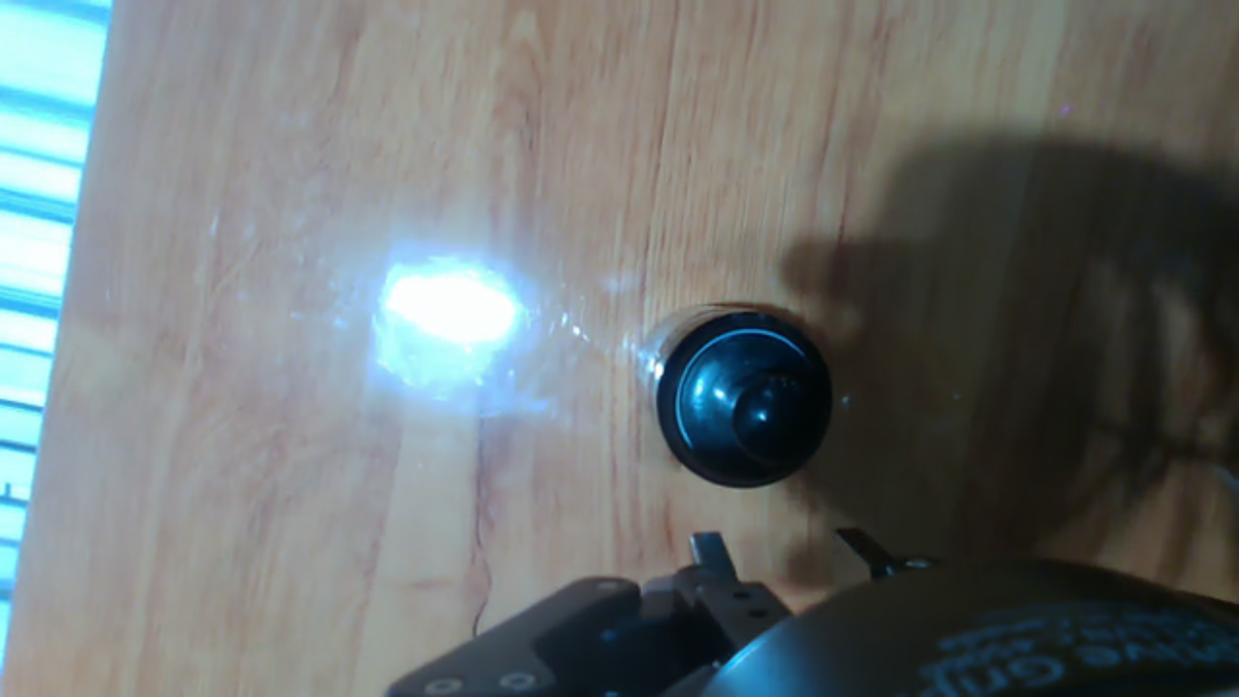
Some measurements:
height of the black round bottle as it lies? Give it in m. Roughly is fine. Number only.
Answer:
0.16
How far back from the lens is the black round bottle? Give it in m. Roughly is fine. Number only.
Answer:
0.28
